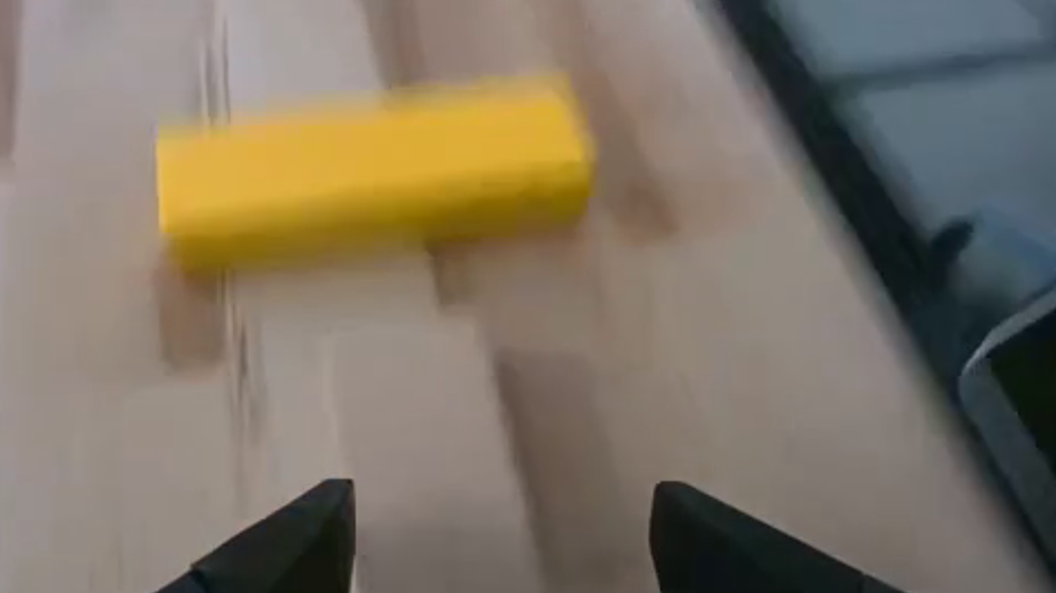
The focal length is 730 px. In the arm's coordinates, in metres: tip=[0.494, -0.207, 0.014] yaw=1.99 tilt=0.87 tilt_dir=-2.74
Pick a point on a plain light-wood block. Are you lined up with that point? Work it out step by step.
Plain light-wood block: at (448, 567)
Where the gripper would land if lowered vertically: (512, 534)
Gap right in the image ≈ -0.010 m
Gap up in the image ≈ -0.005 m
Image right, in the arm's axes = (cos(yaw), sin(yaw)) = (cos(1.99), sin(1.99)) = (-0.407, 0.913)
Image up, in the arm's axes = (-sin(yaw), cos(yaw)) = (-0.913, -0.407)
Move = gap right × image right + gap up × image up = -0.010 × (-0.407, 0.913) + (-0.005) × (-0.913, -0.407) = (0.009, -0.007) m
New position = tip + move = (0.494, -0.207) + (0.009, -0.007) = (0.503, -0.214) m
Length of the move = √(0.009² + (-0.007)²) = 0.011 m
Lined up (within 0.02 m)? 0.011 < 0.02, so yes
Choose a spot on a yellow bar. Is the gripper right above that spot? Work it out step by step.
Yellow bar: at (437, 162)
Where the gripper would land if lowered vertically: (512, 534)
Gap right in the image ≈ -0.012 m
Gap up in the image ≈ 0.081 m
Image right, in the arm's axes = (cos(yaw), sin(yaw)) = (cos(1.99), sin(1.99)) = (-0.407, 0.913)
Image up, in the arm's axes = (-sin(yaw), cos(yaw)) = (-0.913, -0.407)
Move = gap right × image right + gap up × image up = -0.012 × (-0.407, 0.913) + 0.081 × (-0.913, -0.407) = (-0.069, -0.044) m
New position = tip + move = (0.494, -0.207) + (-0.069, -0.044) = (0.425, -0.251) m
Length of the move = √((-0.069)² + (-0.044)²) = 0.082 m
Lined up (within 0.02 m)? 0.082 ≥ 0.02, so no
